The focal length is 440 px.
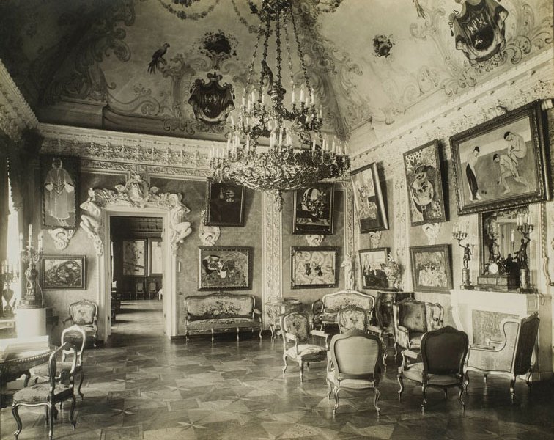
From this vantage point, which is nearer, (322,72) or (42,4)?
(42,4)

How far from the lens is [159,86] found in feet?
34.9

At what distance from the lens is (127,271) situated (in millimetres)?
21750

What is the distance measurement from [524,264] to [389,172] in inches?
175

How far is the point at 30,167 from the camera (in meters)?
9.28

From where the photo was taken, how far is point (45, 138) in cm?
994

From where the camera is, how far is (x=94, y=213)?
10.2 m

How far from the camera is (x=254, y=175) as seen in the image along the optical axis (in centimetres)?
661

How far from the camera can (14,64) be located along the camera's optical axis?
7.45m

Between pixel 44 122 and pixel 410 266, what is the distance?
29.4ft

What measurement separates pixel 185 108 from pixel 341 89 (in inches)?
160

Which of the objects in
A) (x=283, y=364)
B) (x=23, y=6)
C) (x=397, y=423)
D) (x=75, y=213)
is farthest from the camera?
(x=75, y=213)

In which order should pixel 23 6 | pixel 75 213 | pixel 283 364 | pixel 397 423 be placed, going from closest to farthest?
pixel 397 423 < pixel 23 6 < pixel 283 364 < pixel 75 213

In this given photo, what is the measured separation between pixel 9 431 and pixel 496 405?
585 cm

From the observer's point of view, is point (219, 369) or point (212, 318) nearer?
point (219, 369)

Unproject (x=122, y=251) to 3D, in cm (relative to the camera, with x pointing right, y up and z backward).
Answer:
(-757, -153, -2144)

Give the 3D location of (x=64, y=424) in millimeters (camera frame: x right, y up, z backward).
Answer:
(-2474, -2380, -5098)

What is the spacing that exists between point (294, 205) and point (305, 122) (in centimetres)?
544

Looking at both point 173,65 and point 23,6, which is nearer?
point 23,6

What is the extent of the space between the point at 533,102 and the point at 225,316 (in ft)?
26.1

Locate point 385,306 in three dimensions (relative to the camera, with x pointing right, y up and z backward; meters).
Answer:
(2.49, -2.00, -10.09)

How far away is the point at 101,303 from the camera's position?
10.2m

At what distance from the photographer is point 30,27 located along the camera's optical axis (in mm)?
7156
